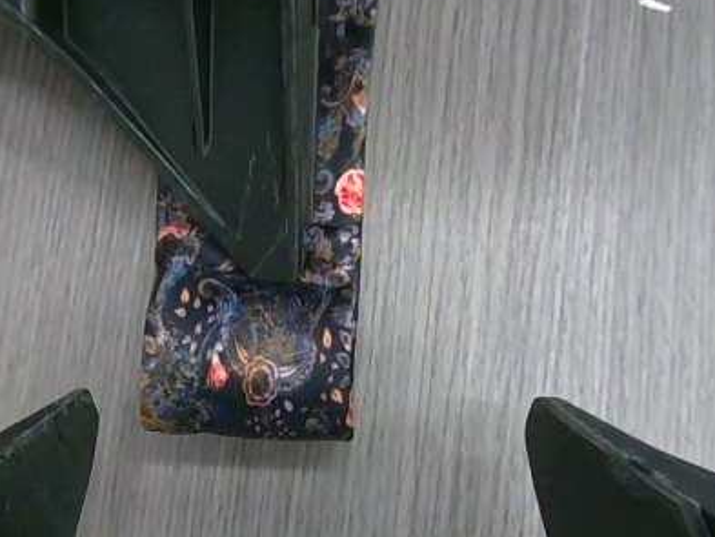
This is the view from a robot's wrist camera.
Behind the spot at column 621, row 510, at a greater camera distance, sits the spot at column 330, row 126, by 0.075 m.
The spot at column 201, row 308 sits 0.165 m from the camera.
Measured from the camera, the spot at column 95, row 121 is 0.201 m away.
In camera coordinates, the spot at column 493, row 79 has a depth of 0.203 m.
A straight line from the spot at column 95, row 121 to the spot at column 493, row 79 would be 0.112 m long.
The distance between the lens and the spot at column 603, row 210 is 0.194 m.
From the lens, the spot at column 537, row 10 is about 0.208 m away.
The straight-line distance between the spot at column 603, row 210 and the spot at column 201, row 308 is 0.109 m.
